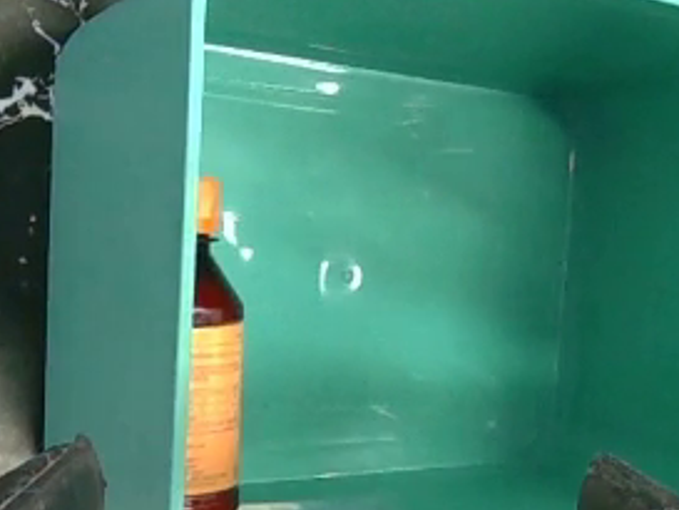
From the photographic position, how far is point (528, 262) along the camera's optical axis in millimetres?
380

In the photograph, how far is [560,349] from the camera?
388mm

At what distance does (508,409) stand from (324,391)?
0.083 m

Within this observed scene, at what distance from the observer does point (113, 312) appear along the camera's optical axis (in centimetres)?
21.8

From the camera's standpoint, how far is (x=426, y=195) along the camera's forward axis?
1.163 ft

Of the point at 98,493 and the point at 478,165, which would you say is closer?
the point at 98,493

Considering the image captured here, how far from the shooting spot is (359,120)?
339 millimetres

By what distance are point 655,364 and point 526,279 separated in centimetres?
6.0

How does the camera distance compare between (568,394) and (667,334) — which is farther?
(568,394)

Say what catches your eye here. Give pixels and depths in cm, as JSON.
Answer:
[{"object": "brown bottle", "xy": [210, 369], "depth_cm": 26.8}]

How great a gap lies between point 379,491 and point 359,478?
0.039 feet

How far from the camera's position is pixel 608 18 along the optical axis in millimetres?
259

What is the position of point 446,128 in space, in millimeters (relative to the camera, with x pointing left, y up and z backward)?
(-39, 45, -357)

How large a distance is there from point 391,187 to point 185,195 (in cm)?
17.5

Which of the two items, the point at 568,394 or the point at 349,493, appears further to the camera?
the point at 568,394

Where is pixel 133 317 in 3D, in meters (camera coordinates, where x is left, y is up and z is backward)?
(0.043, -0.013, -0.204)

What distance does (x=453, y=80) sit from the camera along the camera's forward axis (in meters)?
0.355

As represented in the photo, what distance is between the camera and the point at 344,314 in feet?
1.116
